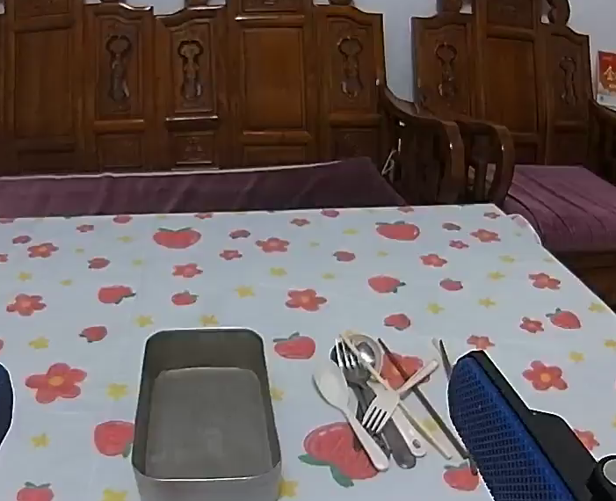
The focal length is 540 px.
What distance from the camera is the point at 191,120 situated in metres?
1.55

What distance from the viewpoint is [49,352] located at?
588 mm

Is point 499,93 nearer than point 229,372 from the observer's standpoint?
No

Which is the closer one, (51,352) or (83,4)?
(51,352)

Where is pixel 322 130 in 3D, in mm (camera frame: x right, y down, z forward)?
(49, -362, 1615)

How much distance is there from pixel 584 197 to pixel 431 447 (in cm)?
117.7

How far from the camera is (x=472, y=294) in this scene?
76.1cm

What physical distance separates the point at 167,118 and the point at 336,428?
1.25m

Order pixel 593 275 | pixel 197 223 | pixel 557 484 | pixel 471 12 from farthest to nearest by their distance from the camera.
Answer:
pixel 471 12 → pixel 593 275 → pixel 197 223 → pixel 557 484

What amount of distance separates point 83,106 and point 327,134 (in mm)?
750

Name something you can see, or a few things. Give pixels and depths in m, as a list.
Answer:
- empty metal tin (207, 424): 0.513 m
- carved wooden sofa (100, 103): 1.498 m

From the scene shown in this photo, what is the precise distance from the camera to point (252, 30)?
5.013 ft

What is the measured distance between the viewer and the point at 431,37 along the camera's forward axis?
5.300ft

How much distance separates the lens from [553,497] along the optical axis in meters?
0.07

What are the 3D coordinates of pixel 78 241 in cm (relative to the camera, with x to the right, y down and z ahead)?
(-38.9, -1.2, 86.2)

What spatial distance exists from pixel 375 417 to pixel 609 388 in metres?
0.30

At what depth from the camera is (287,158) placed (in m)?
1.61

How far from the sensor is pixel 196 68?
1.53 meters
